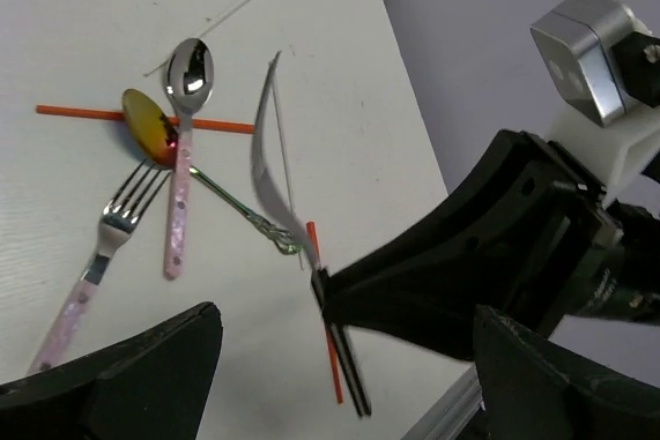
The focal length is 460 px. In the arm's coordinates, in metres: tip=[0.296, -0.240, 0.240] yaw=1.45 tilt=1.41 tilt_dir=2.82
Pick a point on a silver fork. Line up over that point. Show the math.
Silver fork: at (121, 216)
Going straight down, the gripper lands at: (72, 384)
Error right in the image ≈ 0.001 m
Error up in the image ≈ 0.120 m
Image right, in the arm's axes = (cos(yaw), sin(yaw)) = (cos(1.45), sin(1.45)) = (0.121, 0.993)
Image up, in the arm's axes = (-sin(yaw), cos(yaw)) = (-0.993, 0.121)
Move = error right * image right + error up * image up = 0.001 * (0.121, 0.993) + 0.120 * (-0.993, 0.121) = (-0.119, 0.016) m
Target = tip + move = (0.296, -0.240) + (-0.119, 0.016) = (0.177, -0.224) m
Length of the move = sqrt((-0.119)^2 + 0.016^2) = 0.120 m
Lined up before the move (within 0.02 m)? 0.120 >= 0.02, so no
